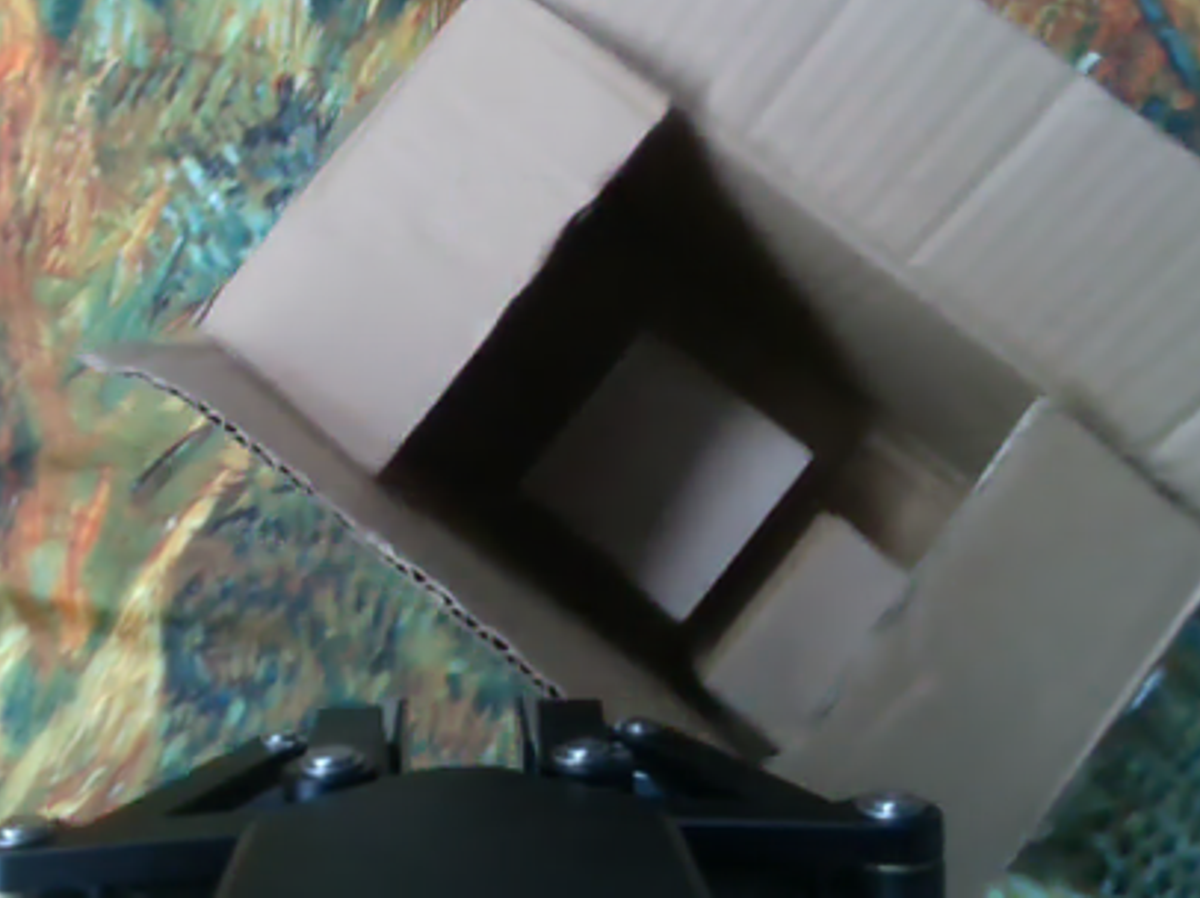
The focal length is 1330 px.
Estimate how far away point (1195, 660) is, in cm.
41.0
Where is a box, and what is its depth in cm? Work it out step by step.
Position in the image: (725, 155)
Edge pixels: (405, 80), (1162, 646)
Size in pixels = sqrt((1162 - 405)**2 + (646 - 80)**2) = 945 px
Physical size ~ 20.3 cm
Depth = focal length * physical size / size in pixels = 1330 * 20.3 / 945 = 28.6 cm
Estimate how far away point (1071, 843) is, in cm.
40.6
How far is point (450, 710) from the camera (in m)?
0.425
